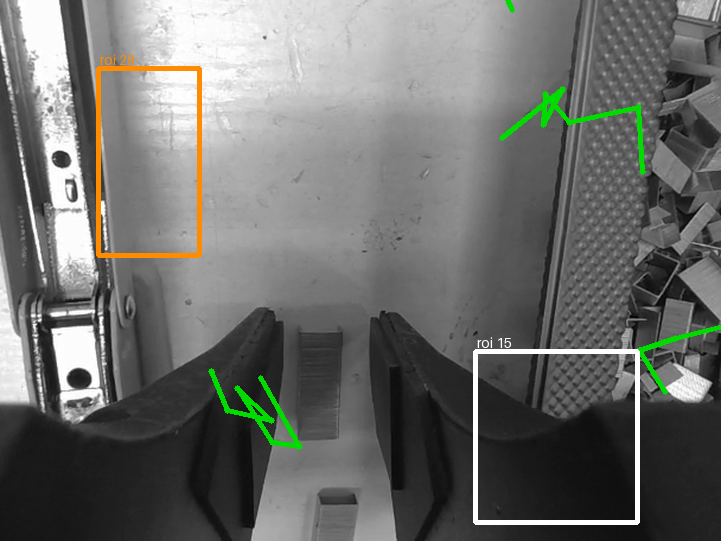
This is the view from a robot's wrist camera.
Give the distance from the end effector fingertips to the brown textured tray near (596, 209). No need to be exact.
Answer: 8 centimeters
